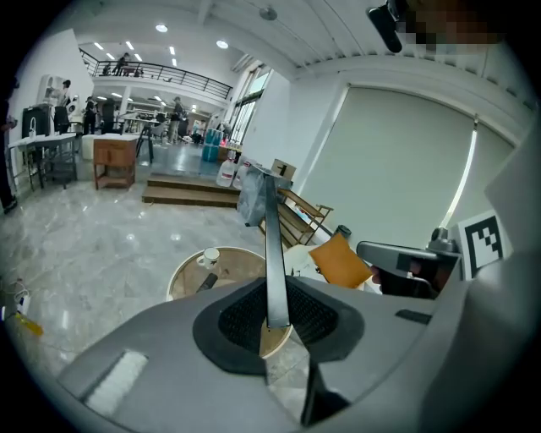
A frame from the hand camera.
whether the thin dark strip located at (272, 245) is farther from the viewer than the spot at pixel (281, 161)
(Y/N)
Answer:
N.
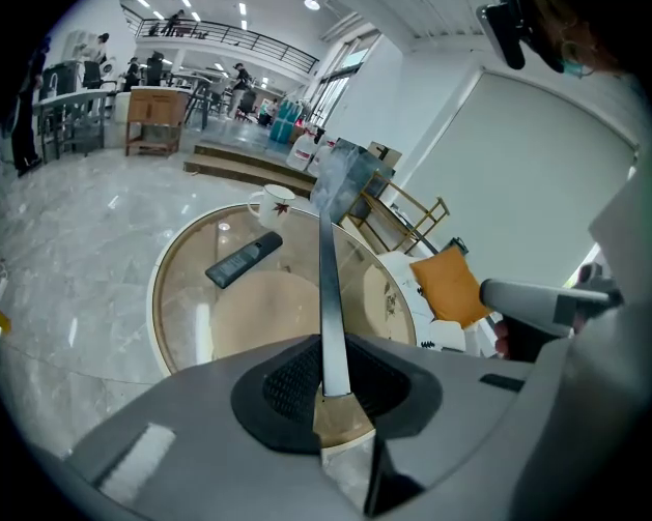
whether the orange cushion located at (451, 285) is farther from the viewer than the white mug located at (272, 201)
(Y/N)
Answer:
Y.
